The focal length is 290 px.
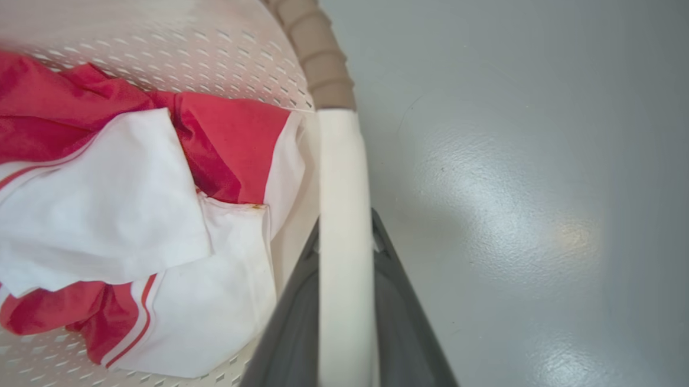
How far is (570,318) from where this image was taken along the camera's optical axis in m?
0.19

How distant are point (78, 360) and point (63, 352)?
1.2 centimetres

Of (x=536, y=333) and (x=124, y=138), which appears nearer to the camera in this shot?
(x=124, y=138)

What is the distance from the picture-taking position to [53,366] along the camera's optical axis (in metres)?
0.17

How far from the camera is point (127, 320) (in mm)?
183

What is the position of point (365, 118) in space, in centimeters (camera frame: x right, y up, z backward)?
(1.5, 5.3, -20.7)

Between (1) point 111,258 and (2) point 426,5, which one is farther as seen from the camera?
(2) point 426,5

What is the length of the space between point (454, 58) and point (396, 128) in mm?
60

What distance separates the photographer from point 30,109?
0.472 feet

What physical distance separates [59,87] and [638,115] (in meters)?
0.34

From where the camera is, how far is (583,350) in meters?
0.19

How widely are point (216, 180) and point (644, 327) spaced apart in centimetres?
29.2

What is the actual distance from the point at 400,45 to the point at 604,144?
0.15 m

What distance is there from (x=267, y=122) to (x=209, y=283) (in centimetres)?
10.9

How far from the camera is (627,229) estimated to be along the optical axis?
0.594 ft

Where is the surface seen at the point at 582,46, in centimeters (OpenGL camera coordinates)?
(15.0, 9.3, -18.0)

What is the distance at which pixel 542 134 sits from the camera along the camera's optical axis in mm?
189

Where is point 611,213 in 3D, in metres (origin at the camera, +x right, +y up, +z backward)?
(0.169, -0.013, -0.183)

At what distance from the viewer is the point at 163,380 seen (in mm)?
182

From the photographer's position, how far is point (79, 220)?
0.15m
